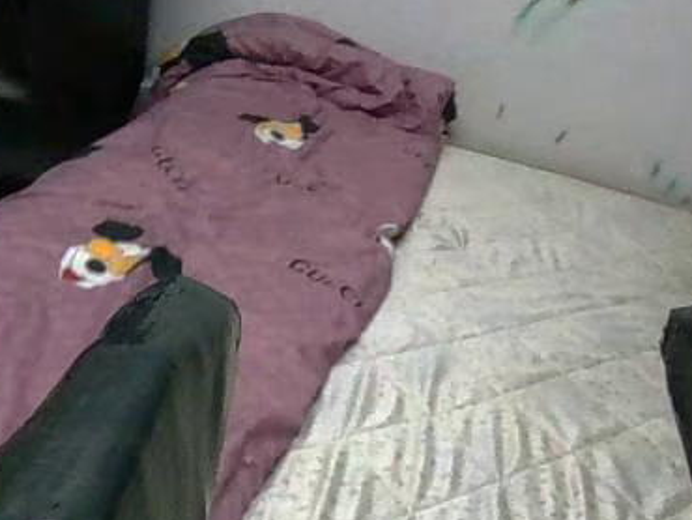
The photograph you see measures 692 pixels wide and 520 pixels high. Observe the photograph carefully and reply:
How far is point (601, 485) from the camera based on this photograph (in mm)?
641

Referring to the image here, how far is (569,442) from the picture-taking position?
2.246 ft

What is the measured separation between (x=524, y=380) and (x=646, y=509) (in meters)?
0.176

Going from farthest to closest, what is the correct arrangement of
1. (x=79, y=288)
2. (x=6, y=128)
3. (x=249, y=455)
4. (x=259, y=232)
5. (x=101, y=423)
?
(x=6, y=128) > (x=259, y=232) > (x=79, y=288) > (x=249, y=455) > (x=101, y=423)

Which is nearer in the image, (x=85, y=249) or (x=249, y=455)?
(x=249, y=455)

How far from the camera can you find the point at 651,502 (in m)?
0.634

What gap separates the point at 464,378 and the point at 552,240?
15.57 inches

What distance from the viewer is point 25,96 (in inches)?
44.04

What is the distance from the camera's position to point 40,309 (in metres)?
0.680

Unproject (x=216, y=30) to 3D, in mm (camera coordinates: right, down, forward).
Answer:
(-216, -382, 1307)

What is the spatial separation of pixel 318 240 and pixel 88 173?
0.927ft

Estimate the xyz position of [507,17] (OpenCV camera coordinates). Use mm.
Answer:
(266, -397, 1255)

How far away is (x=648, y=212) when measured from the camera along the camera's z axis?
1.240 m

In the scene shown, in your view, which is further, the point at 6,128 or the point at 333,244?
the point at 6,128

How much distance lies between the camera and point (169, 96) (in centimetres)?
120.2

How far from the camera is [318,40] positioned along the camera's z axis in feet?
4.185

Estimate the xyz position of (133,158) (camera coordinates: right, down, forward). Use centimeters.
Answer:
(-26.0, -12.5, 96.4)

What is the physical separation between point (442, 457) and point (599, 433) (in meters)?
0.171

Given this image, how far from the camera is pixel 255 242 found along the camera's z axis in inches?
33.53

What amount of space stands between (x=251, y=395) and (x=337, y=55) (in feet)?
2.581

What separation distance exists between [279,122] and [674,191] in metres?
0.688

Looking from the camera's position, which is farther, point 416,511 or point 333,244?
point 333,244

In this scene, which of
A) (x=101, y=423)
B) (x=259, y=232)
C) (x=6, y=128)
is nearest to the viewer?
(x=101, y=423)
